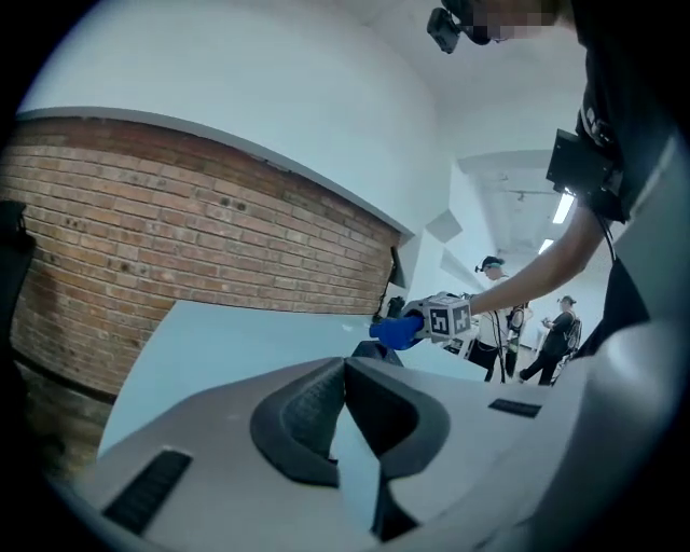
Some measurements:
(1) How far away from the viewer does pixel (259, 291) sit (centimeters)?
Solution: 70.8
(2) Which has the lower depth value, pixel (294, 242) or pixel (233, 268)?
Solution: pixel (233, 268)
(3) Of pixel (402, 178) and pixel (274, 214), which has the smaller depth?
Solution: pixel (274, 214)
(4) How far does the camera sit from pixel (386, 354) (centimeters)?
Solution: 46.3
(5) How far back from the lens is pixel (451, 356) (centimeters)?
Solution: 72.5
